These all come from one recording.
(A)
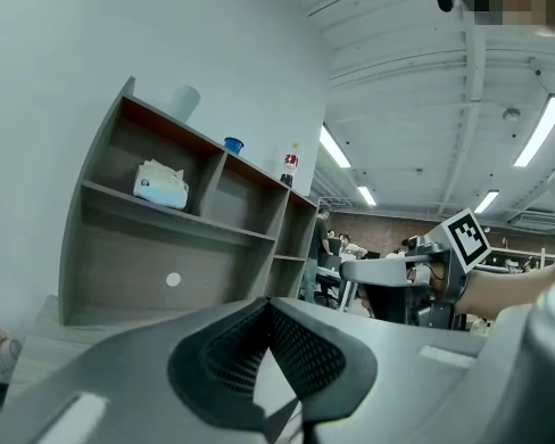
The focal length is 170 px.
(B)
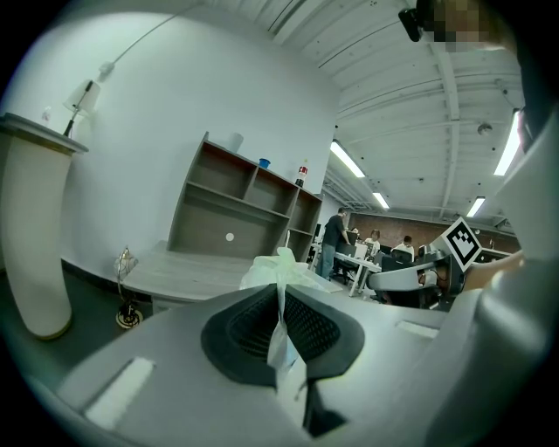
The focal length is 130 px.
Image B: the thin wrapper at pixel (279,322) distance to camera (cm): 9.8
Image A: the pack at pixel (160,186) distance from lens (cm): 36.3
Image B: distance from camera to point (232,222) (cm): 77.9
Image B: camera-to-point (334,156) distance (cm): 280.9
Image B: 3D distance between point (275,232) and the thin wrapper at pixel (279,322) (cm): 83.1
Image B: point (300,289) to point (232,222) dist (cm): 74.9
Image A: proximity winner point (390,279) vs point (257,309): point (257,309)
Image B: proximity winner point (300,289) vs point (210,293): point (300,289)
